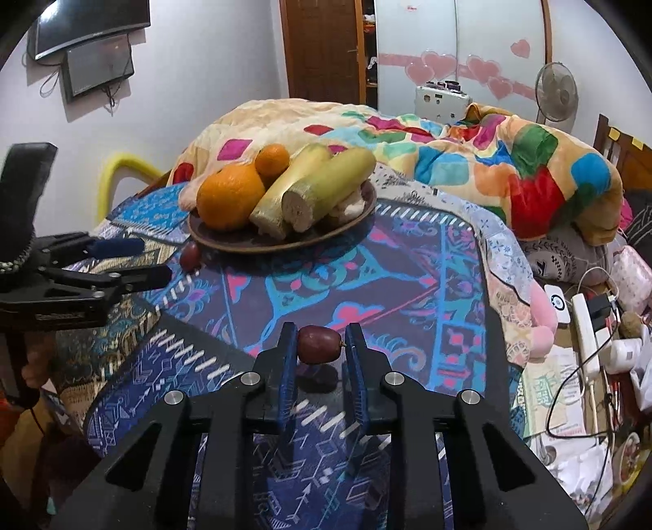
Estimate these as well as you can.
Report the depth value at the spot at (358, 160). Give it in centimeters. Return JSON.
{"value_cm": 20.7}
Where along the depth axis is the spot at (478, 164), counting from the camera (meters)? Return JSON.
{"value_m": 0.428}
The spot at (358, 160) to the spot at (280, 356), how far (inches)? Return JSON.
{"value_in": 7.1}
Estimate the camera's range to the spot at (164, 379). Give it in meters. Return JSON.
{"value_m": 0.124}
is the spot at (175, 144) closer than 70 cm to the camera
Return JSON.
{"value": false}
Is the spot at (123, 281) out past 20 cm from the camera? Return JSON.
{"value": false}
